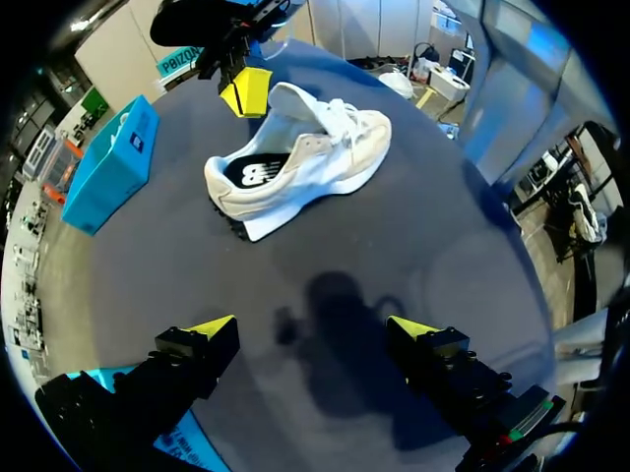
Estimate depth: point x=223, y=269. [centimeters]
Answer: 27.7 centimeters
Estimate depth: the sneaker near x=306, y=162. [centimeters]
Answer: 21.4 centimeters
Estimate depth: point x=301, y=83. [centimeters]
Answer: 42.9 centimeters
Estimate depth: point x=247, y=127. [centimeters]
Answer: 38.1 centimeters
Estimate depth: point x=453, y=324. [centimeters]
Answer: 21.5 centimeters
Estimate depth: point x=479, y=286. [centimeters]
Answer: 22.5 centimeters
